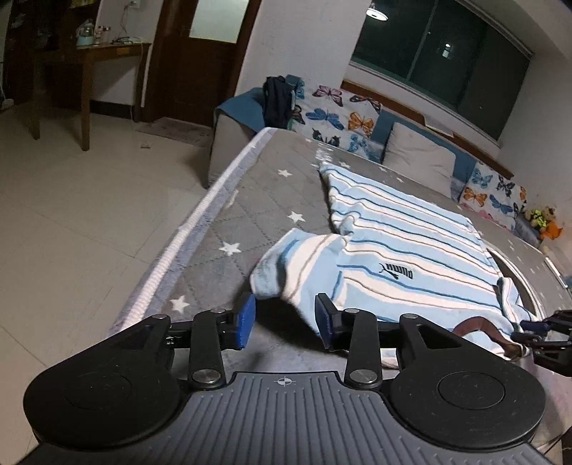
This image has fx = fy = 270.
**Question:** Can you tell how far pixel (x=281, y=165) is from the camera (cm)?
**Answer:** Measured from the camera, pixel (x=281, y=165) is 46.4 centimetres away.

**Question:** From the viewpoint of this shot, is pixel (x=237, y=144) under 300 centimetres away? Write 1 for yes and 0 for no.
**Answer:** 1

**Question:** Find the distance between pixel (x=291, y=149) and pixel (x=321, y=150). [cm]
**Answer:** The real-world distance between pixel (x=291, y=149) and pixel (x=321, y=150) is approximately 9.2 centimetres.

